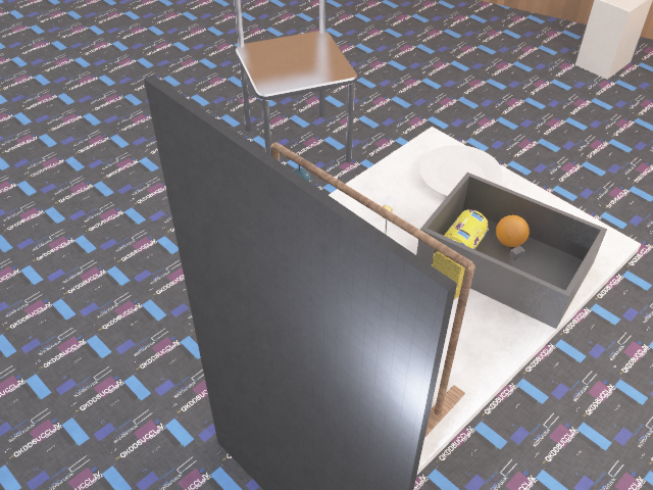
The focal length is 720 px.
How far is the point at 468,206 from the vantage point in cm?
196.9

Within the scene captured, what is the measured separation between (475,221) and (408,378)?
728 mm

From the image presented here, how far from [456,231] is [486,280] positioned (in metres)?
0.151

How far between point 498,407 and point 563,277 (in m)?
0.800

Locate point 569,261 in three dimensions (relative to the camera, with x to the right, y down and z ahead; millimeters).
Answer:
(625, 43, 1850)

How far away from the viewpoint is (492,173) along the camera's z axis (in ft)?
6.821

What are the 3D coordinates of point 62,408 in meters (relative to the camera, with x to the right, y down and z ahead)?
(-0.894, 0.555, 2.443)

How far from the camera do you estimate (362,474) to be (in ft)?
5.192

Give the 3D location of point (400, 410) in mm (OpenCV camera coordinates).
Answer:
(133, 298, 1295)

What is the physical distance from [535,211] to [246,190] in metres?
0.878

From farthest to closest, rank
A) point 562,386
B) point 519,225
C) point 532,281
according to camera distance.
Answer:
point 562,386 → point 519,225 → point 532,281

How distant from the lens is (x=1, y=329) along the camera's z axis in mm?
2674

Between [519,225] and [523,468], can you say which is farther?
[523,468]

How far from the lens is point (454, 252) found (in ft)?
3.980

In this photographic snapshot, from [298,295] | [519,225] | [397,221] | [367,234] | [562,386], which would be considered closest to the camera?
[367,234]

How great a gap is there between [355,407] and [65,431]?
1.358 m

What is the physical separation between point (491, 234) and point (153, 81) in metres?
0.988

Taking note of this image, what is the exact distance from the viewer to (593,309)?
9.050 feet

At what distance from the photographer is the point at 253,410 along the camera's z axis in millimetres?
1914

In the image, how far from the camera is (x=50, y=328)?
267.9 cm

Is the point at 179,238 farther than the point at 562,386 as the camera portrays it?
No

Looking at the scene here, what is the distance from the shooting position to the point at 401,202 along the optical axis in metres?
2.005
